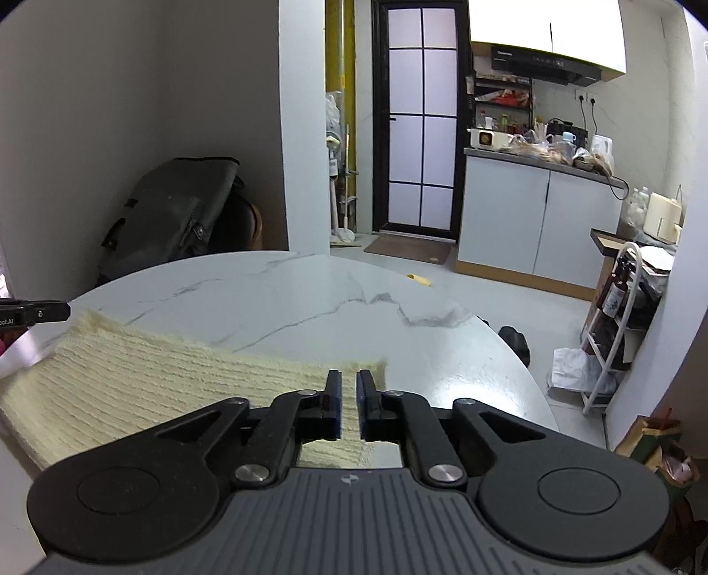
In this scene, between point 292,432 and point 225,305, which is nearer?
point 292,432

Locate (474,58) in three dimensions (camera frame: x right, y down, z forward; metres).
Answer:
(0.843, -1.650, 1.685)

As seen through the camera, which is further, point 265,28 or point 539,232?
point 539,232

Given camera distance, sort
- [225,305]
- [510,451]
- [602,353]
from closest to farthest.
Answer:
[510,451] → [225,305] → [602,353]

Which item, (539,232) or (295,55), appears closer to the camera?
(295,55)

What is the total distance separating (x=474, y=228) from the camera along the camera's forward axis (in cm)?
181.3

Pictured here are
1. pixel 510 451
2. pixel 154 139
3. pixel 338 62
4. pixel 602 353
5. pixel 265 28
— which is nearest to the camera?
pixel 510 451

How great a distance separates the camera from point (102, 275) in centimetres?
70.3

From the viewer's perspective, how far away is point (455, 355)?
0.261m

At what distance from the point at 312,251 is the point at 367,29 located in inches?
80.88

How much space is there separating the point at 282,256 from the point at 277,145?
1.481 ft

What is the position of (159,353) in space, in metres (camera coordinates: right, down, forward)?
(-0.169, 0.047, 0.252)

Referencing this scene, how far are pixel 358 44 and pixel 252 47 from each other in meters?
1.843

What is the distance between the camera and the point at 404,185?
2401 mm

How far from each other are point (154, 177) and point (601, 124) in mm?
2495

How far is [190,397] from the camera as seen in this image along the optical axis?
21.0 centimetres

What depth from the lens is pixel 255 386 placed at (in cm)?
23.0

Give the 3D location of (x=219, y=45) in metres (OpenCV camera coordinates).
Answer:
(-0.360, -0.697, 0.645)

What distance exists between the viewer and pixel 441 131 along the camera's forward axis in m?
2.083

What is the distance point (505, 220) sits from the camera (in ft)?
5.605

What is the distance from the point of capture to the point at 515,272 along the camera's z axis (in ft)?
5.987

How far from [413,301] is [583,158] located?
5.920ft

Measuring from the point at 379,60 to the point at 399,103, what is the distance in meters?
0.379
